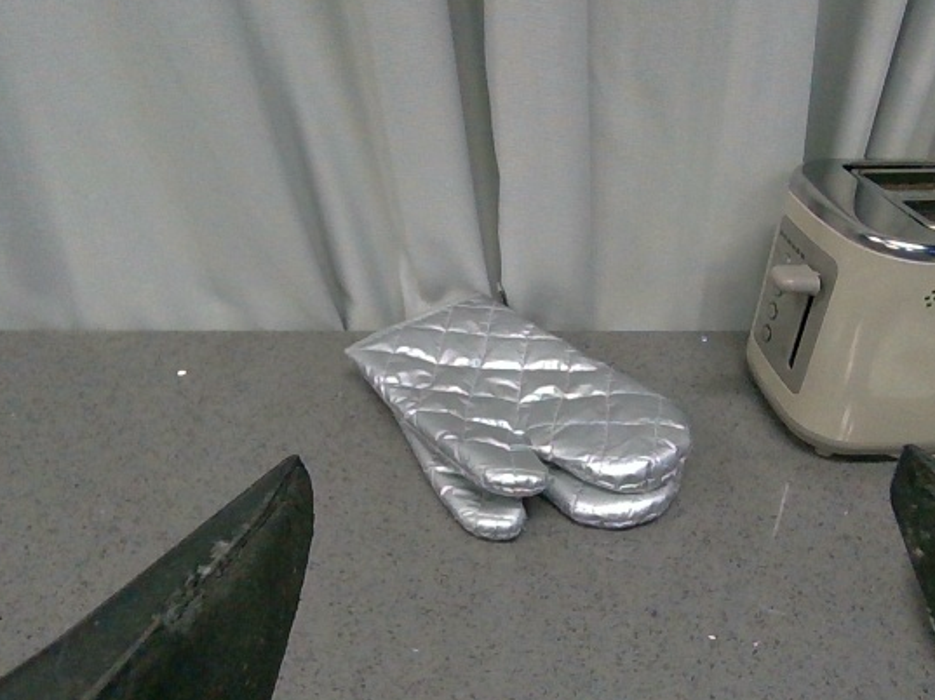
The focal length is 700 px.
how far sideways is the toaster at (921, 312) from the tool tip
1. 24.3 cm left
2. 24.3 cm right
2
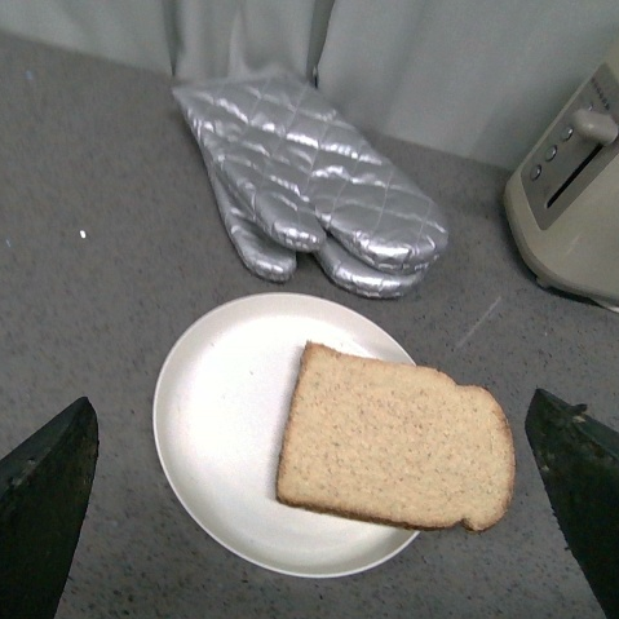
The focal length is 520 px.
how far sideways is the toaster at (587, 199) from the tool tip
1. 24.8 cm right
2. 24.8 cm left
1
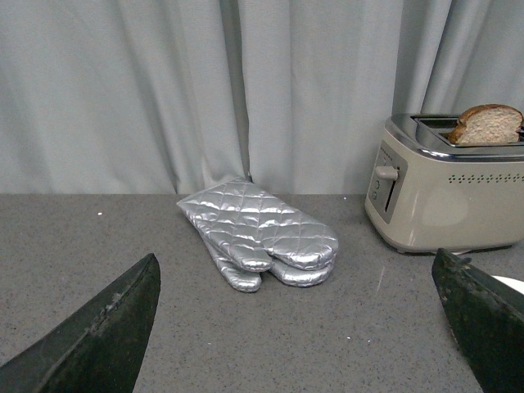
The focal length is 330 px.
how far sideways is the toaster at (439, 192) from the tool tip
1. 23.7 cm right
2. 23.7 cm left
1
